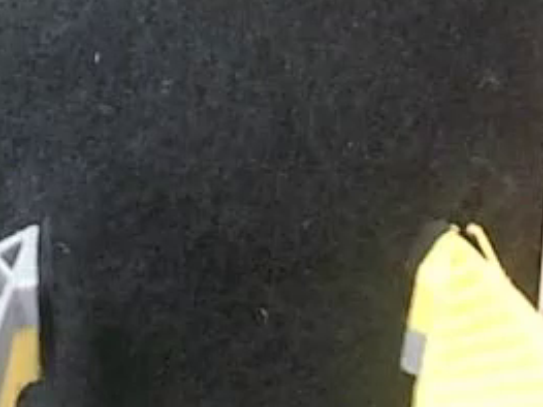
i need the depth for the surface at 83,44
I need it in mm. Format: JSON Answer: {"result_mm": 143}
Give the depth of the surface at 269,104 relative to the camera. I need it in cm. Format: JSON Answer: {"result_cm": 14.9}
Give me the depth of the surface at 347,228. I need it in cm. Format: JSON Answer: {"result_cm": 15.3}
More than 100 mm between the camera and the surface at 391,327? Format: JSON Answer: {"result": true}
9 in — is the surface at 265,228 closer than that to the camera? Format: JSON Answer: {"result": true}
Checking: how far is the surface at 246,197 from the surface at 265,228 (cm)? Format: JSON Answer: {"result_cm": 0.6}
